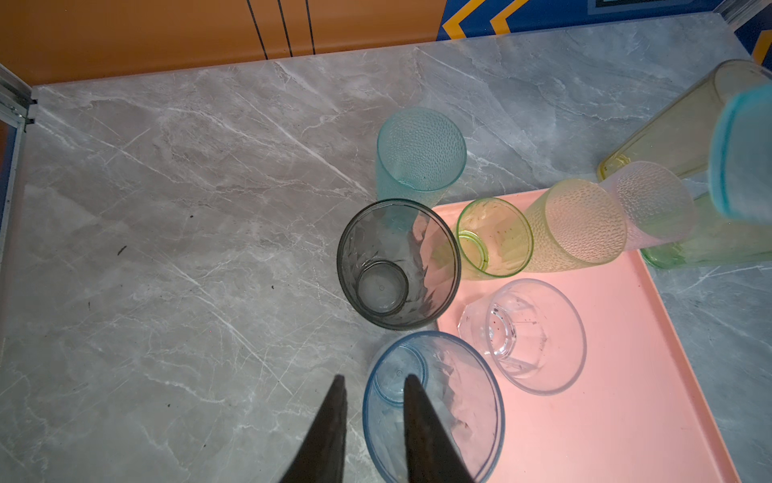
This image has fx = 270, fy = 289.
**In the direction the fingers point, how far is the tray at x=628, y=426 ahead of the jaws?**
0.108 m from the fingertips.

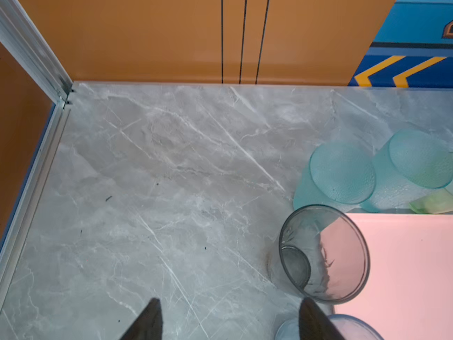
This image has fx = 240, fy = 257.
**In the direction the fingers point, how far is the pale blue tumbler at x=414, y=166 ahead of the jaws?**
0.197 m from the fingertips.

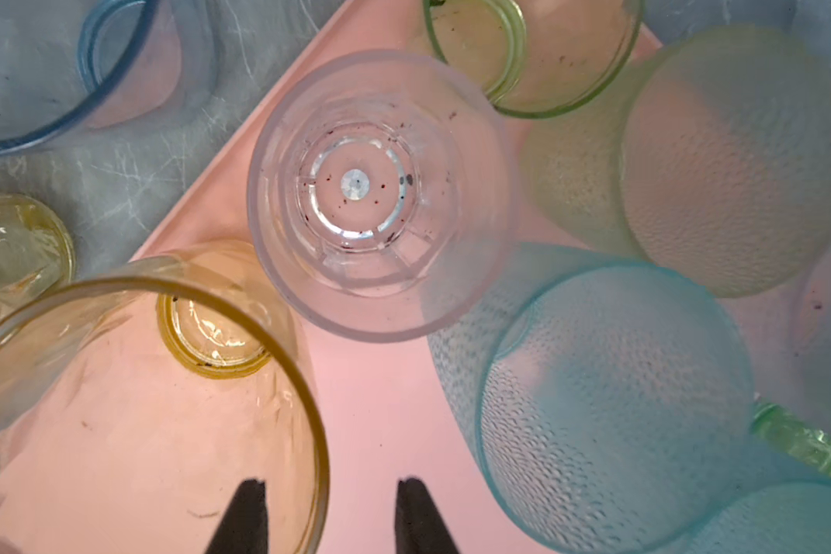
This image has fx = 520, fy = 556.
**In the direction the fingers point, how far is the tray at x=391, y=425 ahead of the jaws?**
0.126 m from the fingertips.

